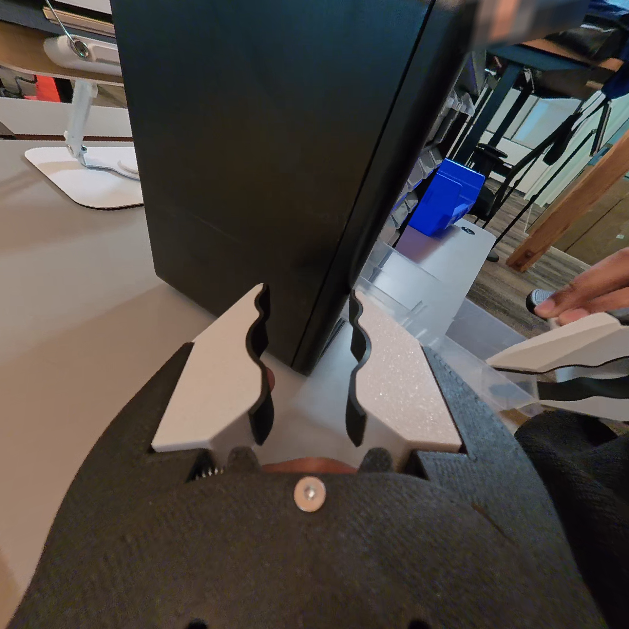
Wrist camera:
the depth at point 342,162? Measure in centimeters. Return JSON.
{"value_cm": 11.2}
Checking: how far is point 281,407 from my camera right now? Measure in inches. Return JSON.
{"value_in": 7.8}
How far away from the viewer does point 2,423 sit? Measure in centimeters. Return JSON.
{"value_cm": 14.6}
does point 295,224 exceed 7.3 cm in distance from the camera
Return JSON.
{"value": true}
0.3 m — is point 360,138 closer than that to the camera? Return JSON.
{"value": true}
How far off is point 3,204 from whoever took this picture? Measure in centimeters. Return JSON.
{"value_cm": 26.2}
